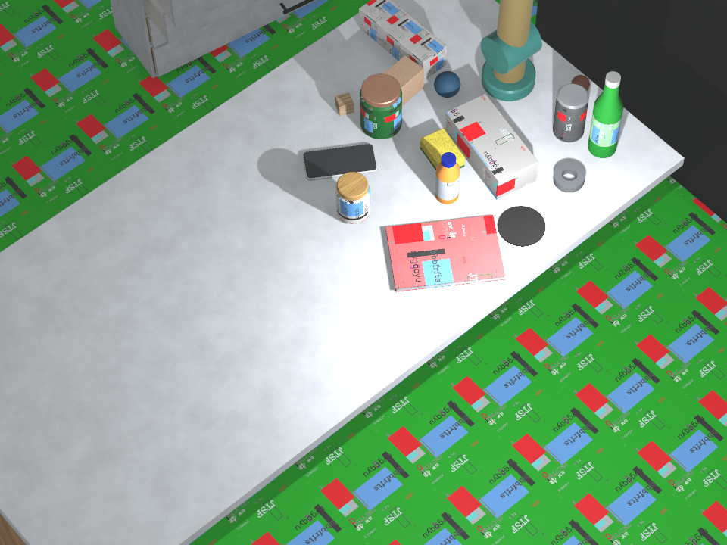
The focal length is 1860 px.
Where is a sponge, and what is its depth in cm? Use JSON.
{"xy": [439, 147], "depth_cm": 385.7}
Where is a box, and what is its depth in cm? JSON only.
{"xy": [407, 77], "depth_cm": 391.6}
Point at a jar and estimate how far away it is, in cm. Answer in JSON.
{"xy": [381, 106], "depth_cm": 381.4}
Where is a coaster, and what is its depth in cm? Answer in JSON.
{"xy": [521, 225], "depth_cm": 378.2}
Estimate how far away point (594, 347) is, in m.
4.384
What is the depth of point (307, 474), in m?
4.211
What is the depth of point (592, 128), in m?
3.822
